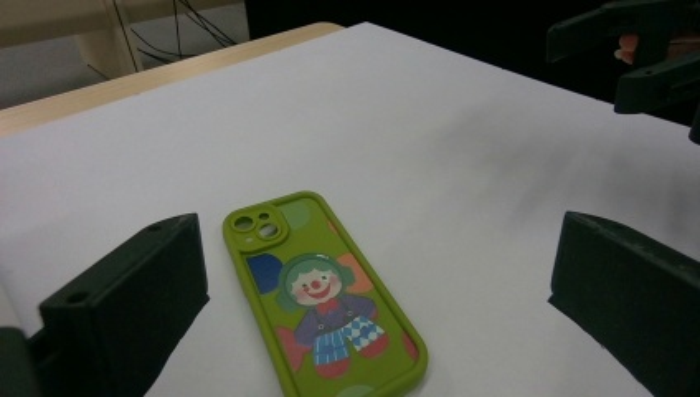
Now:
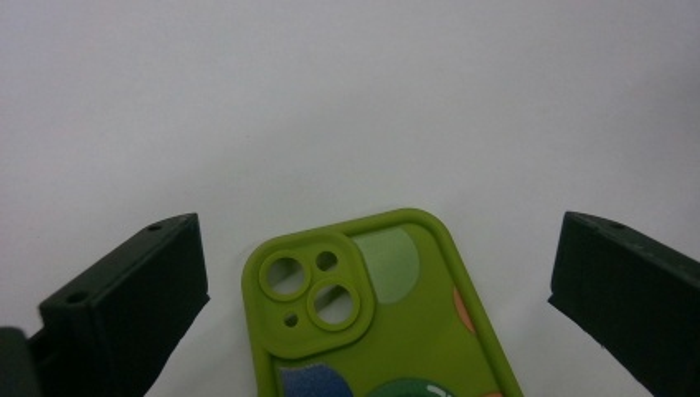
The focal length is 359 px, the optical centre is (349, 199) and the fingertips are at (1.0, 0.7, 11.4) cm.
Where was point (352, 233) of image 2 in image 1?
[276, 204]
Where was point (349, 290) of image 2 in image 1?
[276, 225]
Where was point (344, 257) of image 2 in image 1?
[272, 214]
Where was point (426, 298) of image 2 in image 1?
[315, 225]
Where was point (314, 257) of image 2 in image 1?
[258, 215]
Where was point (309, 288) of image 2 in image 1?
[256, 226]
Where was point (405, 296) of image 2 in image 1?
[304, 225]
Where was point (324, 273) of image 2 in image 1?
[263, 221]
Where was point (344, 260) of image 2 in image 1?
[272, 215]
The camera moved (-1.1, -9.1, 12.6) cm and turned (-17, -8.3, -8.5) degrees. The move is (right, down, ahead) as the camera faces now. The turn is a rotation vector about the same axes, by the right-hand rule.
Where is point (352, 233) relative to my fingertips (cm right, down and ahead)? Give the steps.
Match in image 1: (276, 204)
Lens distortion: small
With the camera's turn undone = (276, 204) rotated by (17, 8.3, 8.5) degrees = (335, 88)
Disparity in y = 88 - 233 = -145 px
Pixels from centre = 88 - 199 = -111 px
Depth = (focal length · move down - pixels from centre · move ahead) / disparity = (359 · (-9.1) - (-111) · 12.6) / (-145) = (-3266.9 - (-1398.6)) / (-145) = -1868.3 / (-145) = 12.9 cm
Right of the camera = (x - centre x) · depth / focal length = (352 - 349) · 12.9 / 359 = 0.1 cm
Down from the camera = (y - centre y) · depth / focal length = (233 - 199) · 12.9 / 359 = 1.2 cm
Offset = (right, down, depth) - fingertips = (0.1, 1.2, 12.9) - (1.0, 0.7, 11.4) = (-0.9, 0.5, 1.5) cm
Is that point where the fingertips would close? maybe
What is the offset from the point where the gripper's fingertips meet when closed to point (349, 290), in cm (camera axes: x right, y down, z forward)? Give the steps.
Match in image 1: (276, 225)
Lens distortion: small
With the camera's turn undone = (276, 225) rotated by (17, 8.3, 8.5) degrees = (333, 110)
Disparity in y = 110 - 290 = -180 px
Pixels from centre = 110 - 199 = -89 px
Depth = (focal length · move down - pixels from centre · move ahead) / disparity = (359 · (-9.1) - (-89) · 12.6) / (-180) = (-3266.9 - (-1121.4)) / (-180) = -2145.5 / (-180) = 11.9 cm
Right of the camera = (x - centre x) · depth / focal length = (349 - 349) · 11.9 / 359 = 0.0 cm
Down from the camera = (y - centre y) · depth / focal length = (290 - 199) · 11.9 / 359 = 3.0 cm
Offset = (right, down, depth) - fingertips = (0.0, 3.0, 11.9) - (1.0, 0.7, 11.4) = (-1.0, 2.3, 0.5) cm
Is that point where the fingertips would close? no
